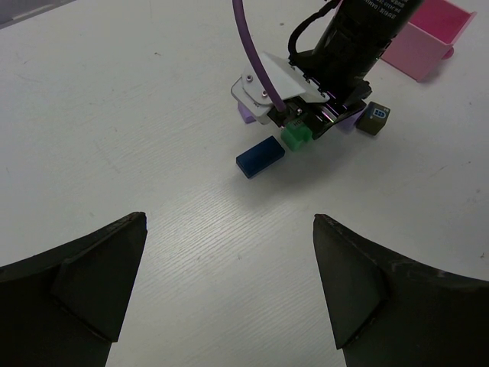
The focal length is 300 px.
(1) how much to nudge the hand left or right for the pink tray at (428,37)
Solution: 256 mm right
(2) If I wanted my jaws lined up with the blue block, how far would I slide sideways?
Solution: 32 mm right
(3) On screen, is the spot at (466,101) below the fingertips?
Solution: no
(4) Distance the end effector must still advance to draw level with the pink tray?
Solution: approx. 324 mm
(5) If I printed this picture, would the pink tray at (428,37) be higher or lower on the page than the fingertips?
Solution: higher
